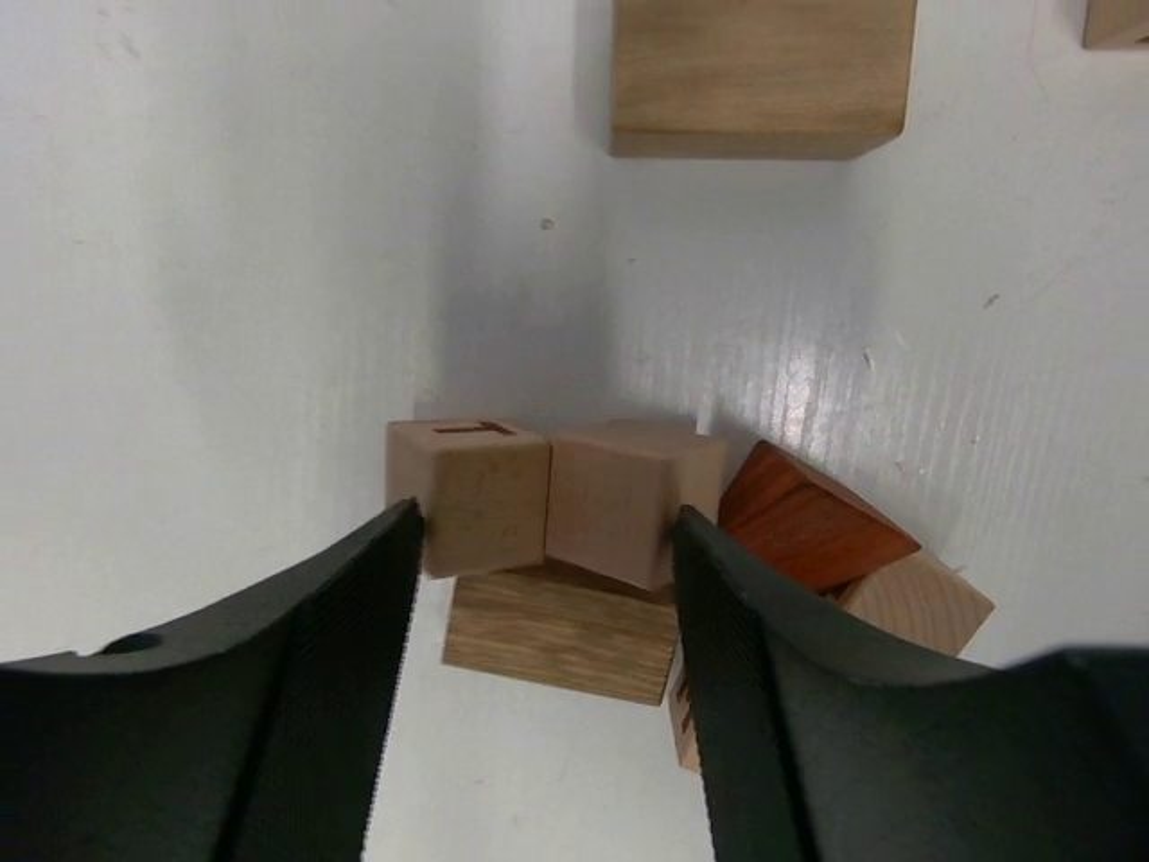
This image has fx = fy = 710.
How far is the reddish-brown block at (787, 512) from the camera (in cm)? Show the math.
Physical span ≈ 4.0 cm
Edges: (734, 478), (874, 569)
Span in pixels = √((874 - 734)² + (569 - 478)²) = 167 px
Depth = focal length · physical span / span in pixels = 710 · 4.0 / 167 = 17.0 cm
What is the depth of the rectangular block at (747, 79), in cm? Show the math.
Physical span ≈ 5.8 cm
Edges: (613, 79), (907, 79)
Span in pixels = 907 - 613 = 294 px
Depth = focal length · physical span / span in pixels = 710 · 5.8 / 294 = 14.0 cm
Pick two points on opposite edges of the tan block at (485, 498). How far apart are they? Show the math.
Physical span ≈ 3.7 cm
Edges: (386, 498), (546, 498)
Span in pixels = 546 - 386 = 160 px
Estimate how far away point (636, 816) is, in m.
0.208
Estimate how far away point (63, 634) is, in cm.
20.2
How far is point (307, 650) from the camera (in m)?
0.091
